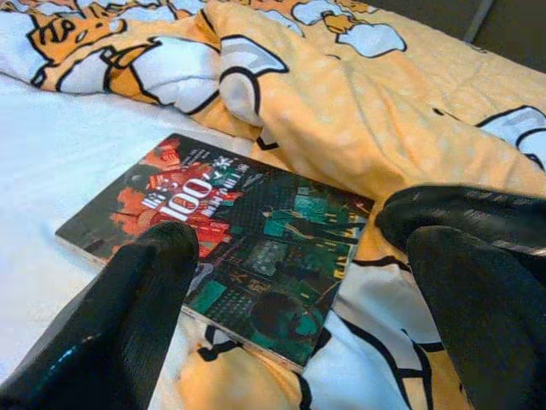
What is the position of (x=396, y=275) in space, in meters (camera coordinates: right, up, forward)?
(0.088, -0.052, 0.255)

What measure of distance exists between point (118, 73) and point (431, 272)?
0.390 meters

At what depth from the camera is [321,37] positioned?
0.562 meters

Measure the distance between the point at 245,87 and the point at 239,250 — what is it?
5.78 inches

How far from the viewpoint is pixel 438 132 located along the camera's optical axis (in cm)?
30.2

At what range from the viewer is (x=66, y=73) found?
15.29 inches

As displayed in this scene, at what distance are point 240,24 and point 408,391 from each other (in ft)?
1.156

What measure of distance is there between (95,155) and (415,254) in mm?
309

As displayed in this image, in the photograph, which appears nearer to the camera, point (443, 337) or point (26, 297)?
point (443, 337)

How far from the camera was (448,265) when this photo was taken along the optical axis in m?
0.084

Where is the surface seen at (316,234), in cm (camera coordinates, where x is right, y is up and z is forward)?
(2.9, -2.2, 26.0)

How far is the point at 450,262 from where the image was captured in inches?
3.28

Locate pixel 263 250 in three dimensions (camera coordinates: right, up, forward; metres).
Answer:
(-0.010, -0.032, 0.248)

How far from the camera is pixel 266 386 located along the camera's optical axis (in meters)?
0.192

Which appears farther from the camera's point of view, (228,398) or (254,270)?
(254,270)

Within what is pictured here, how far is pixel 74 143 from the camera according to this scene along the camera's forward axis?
0.328m

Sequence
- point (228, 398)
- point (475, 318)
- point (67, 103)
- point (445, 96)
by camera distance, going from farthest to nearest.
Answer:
point (445, 96) > point (67, 103) > point (228, 398) > point (475, 318)

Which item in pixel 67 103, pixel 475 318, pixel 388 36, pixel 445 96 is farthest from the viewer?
pixel 388 36

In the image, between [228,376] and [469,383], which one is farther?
[228,376]

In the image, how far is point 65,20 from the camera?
440 mm

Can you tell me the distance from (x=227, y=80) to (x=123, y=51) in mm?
144

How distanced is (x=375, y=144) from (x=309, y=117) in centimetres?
5.8

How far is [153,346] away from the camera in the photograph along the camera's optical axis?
0.073 m
